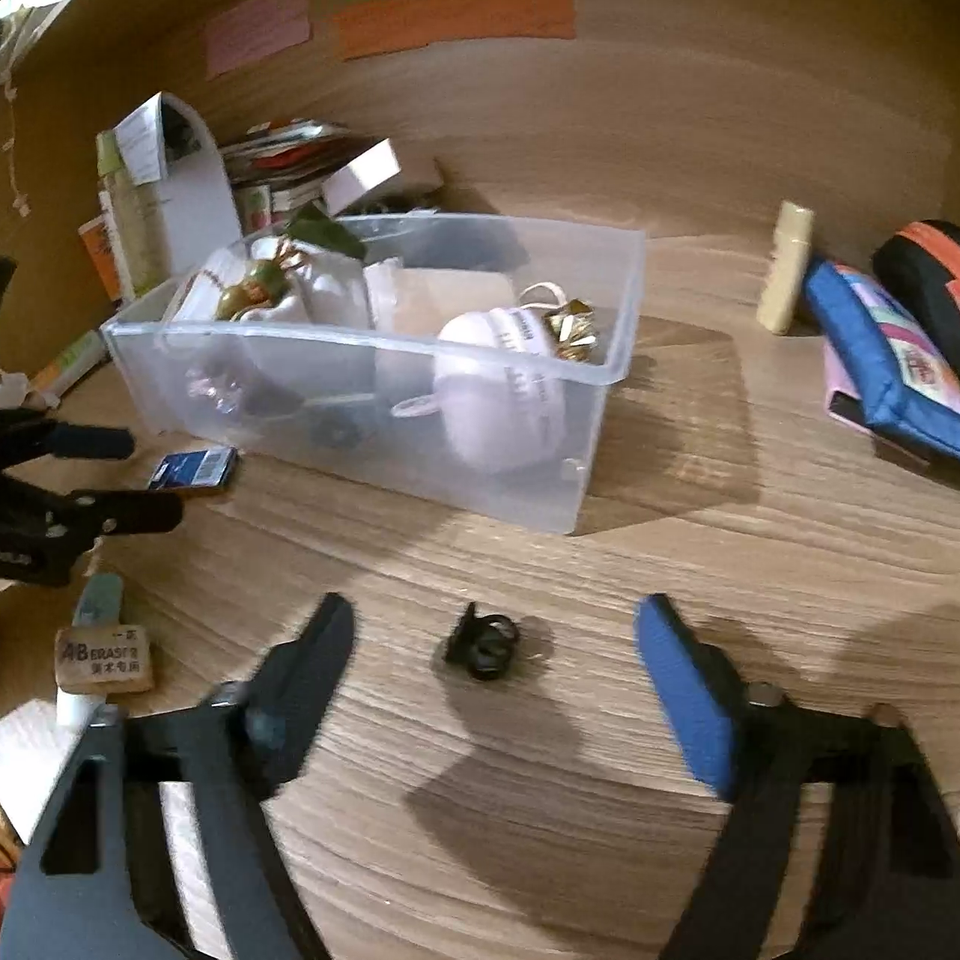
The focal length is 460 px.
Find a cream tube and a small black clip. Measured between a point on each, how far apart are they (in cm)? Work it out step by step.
Cream tube: at (786, 268), depth: about 24.8 cm
Small black clip: at (483, 646), depth: about 13.0 cm
Difference in the image plane: about 28.6 cm
Depth difference = 24.8 - 13.0 = 11.8 cm
Distance = sqrt(difference in the image plane^2 + depth difference^2) = sqrt(28.6^2 + 11.8^2) = 30.9 cm
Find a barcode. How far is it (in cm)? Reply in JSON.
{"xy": [195, 468], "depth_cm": 19.2}
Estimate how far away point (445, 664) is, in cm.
13.5
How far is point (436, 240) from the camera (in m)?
0.254
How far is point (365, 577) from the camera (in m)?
0.158
